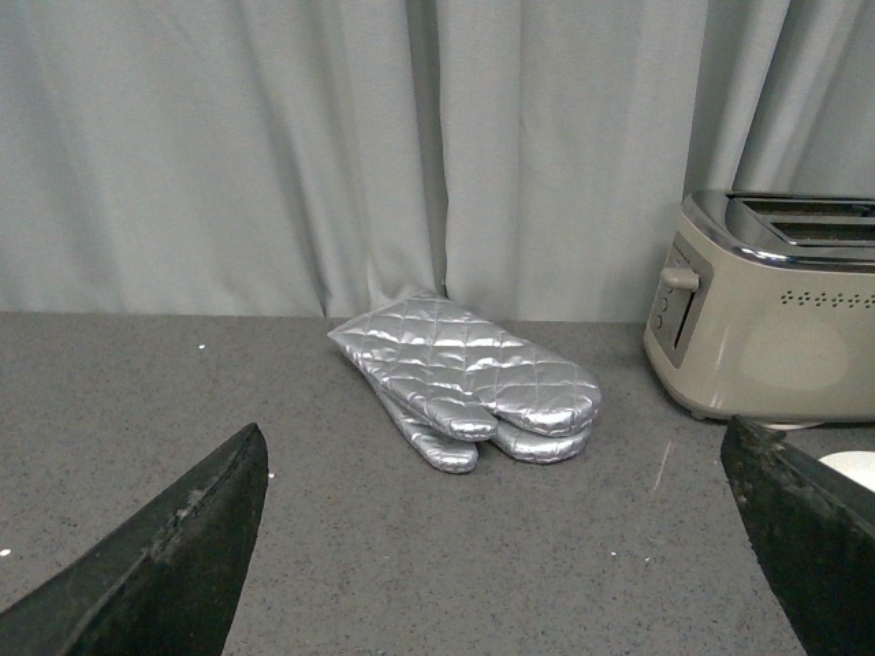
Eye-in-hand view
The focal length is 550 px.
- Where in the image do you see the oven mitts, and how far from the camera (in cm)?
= <472, 384>, 52.8 centimeters
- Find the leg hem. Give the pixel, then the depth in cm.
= Can't see any leg hem
